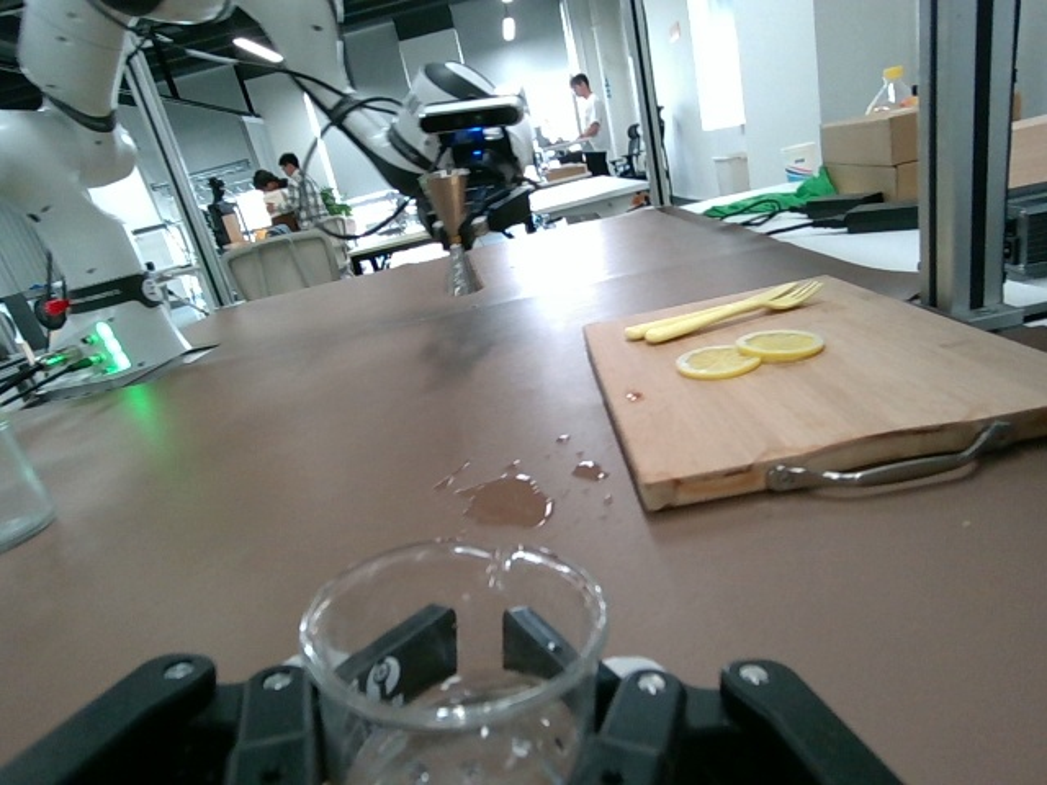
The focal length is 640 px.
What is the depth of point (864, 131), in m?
0.99
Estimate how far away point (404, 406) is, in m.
0.57
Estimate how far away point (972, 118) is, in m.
0.41
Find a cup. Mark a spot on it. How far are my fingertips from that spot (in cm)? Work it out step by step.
Where the fingertips would meet: at (486, 625), depth ≈ 16.4 cm
Cup: at (452, 653), depth ≈ 14.1 cm
Ahead = object depth - fingertip depth = 14.1 - 16.4 = -2.3 cm
Right of the fingertips ≈ -0.6 cm
Down from the fingertips ≈ -0.2 cm
Total distance = sqrt(ahead^2 + right^2 + down^2) = sqrt((-2.3)^2 + (-0.6)^2 + (-0.2)^2) = 2.4 cm
